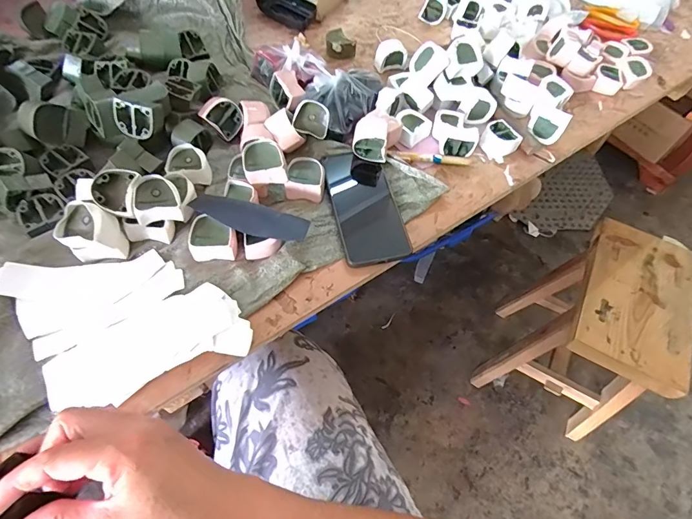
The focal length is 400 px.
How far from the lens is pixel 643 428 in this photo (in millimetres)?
1054

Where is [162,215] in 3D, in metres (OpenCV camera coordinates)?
(-0.196, -0.047, 0.427)

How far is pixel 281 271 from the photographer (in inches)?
17.00

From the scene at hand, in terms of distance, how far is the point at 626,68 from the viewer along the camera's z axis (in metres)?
0.653

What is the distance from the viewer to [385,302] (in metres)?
1.214

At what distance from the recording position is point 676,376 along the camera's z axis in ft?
2.209

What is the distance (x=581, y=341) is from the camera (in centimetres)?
71.1

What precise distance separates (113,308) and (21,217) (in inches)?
6.68

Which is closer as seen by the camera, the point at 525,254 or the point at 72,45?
the point at 72,45

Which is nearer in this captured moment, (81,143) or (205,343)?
(205,343)

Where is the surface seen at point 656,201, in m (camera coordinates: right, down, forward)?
(1.134, -0.211, 1.465)

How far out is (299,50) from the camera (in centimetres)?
56.6

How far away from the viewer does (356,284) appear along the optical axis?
0.451 meters

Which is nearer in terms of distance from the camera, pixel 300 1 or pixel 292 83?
pixel 292 83

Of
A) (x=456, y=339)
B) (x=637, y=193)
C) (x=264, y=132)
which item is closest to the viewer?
(x=264, y=132)

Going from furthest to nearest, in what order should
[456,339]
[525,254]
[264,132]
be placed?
1. [525,254]
2. [456,339]
3. [264,132]

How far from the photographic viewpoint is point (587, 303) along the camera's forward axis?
2.457ft

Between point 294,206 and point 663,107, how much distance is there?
1449 millimetres

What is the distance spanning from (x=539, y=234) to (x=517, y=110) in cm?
87.5

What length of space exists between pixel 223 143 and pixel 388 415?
2.612ft

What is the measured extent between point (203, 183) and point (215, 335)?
7.95 inches

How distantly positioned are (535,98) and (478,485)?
2.856 ft

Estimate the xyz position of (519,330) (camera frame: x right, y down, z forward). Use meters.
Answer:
(0.504, 0.207, 1.165)
